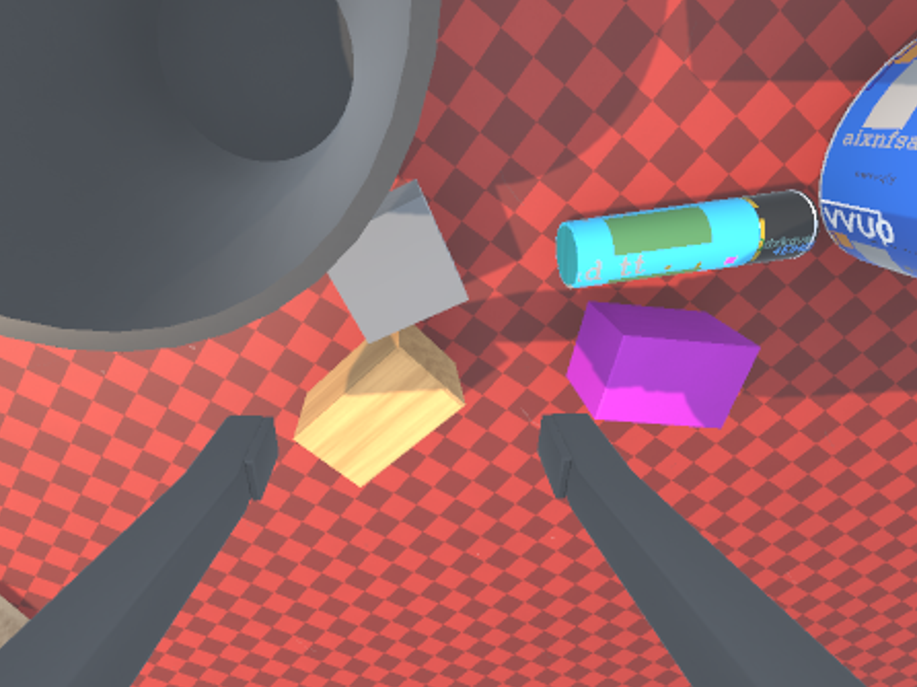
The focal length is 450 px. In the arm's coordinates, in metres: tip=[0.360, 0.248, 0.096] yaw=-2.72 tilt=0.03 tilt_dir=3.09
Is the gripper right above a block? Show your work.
Block: at (379, 404)
Spot straight below the gripper: (405, 380)
Gap right in the picture ≈ -0.008 m
Gap up in the picture ≈ -0.008 m
Picture right, in the arm's axes = (cos(yaw), sin(yaw)) = (cos(-2.72), sin(-2.72)) = (-0.912, -0.409)
Picture up, in the arm's axes = (-sin(yaw), cos(yaw)) = (0.409, -0.912)
Move = gap right × picture right + gap up × picture up = -0.008 × (-0.912, -0.409) + (-0.008) × (0.409, -0.912) = (0.004, 0.011) m
Target = tip + move = (0.360, 0.248) + (0.004, 0.011) = (0.364, 0.259) m
Distance to move = √(0.004² + 0.011²) = 0.012 m
Lined up (within 0.02 m)? 0.012 < 0.02, so yes
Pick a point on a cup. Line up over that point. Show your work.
Cup: at (124, 25)
Spot straight below the gripper: (405, 380)
Gap right in the picture ≈ -0.065 m
Gap up in the picture ≈ 0.094 m
Picture right, in the arm's axes = (cos(yaw), sin(yaw)) = (cos(-2.72), sin(-2.72)) = (-0.912, -0.409)
Picture up, in the arm's axes = (-sin(yaw), cos(yaw)) = (0.409, -0.912)
Move = gap right × picture right + gap up × picture up = -0.065 × (-0.912, -0.409) + 0.094 × (0.409, -0.912) = (0.098, -0.059) m
Target = tip + move = (0.360, 0.248) + (0.098, -0.059) = (0.458, 0.189) m
Distance to move = √(0.098² + (-0.059)²) = 0.114 m
Lined up before the move (within 0.02 m)? 0.114 ≥ 0.02, so no
